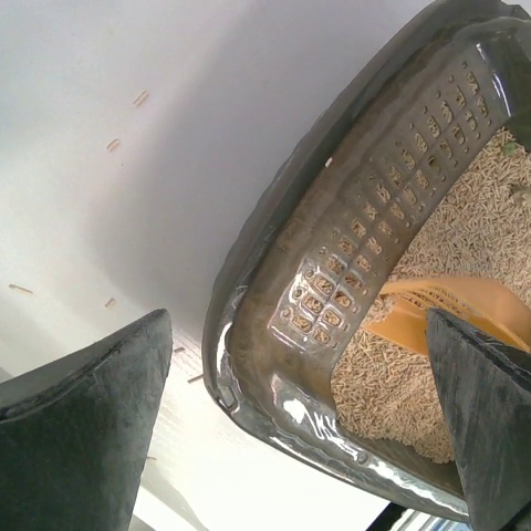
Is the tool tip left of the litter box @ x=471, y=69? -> Yes.
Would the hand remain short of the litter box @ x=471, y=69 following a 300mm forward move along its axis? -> No.
